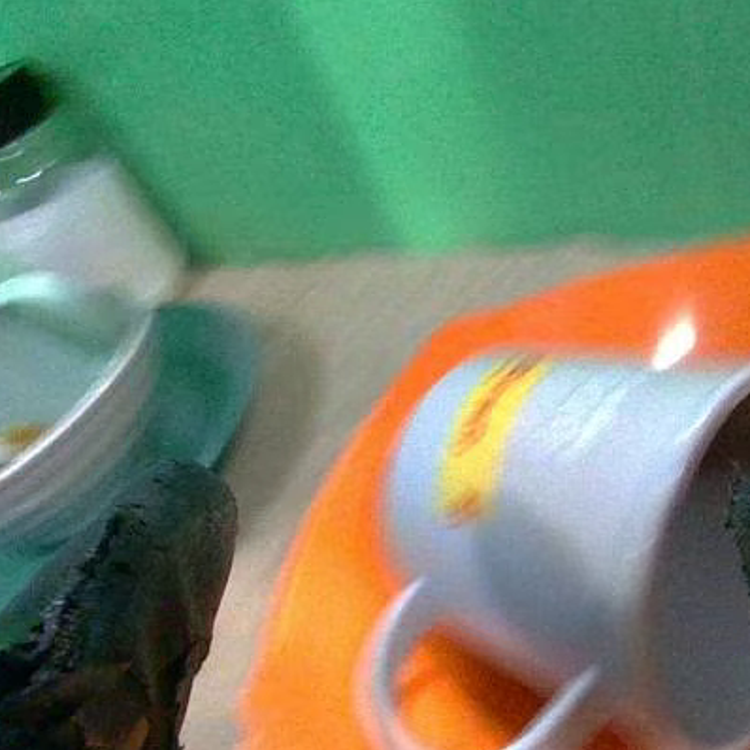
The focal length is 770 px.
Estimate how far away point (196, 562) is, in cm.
8.5
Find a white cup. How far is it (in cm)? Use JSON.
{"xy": [558, 487], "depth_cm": 15.1}
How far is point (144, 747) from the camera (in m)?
0.072
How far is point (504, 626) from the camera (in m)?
0.161
